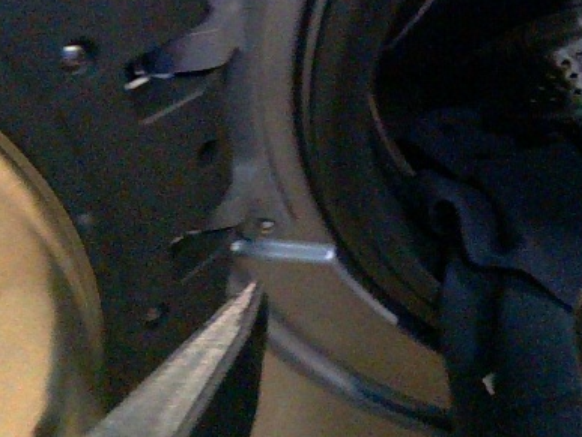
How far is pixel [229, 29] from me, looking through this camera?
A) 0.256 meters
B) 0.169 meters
A
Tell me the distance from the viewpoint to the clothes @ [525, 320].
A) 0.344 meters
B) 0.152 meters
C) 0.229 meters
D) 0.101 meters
A
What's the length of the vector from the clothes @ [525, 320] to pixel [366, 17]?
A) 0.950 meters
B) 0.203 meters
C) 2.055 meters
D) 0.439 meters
B
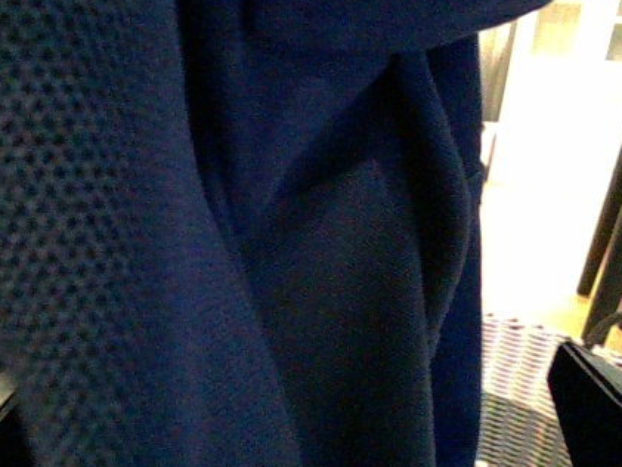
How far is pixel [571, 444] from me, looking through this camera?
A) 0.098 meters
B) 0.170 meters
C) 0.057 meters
A
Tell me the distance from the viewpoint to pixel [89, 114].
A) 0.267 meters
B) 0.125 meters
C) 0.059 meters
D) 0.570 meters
C
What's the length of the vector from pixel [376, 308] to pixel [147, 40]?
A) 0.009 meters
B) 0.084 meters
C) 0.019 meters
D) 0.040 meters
B
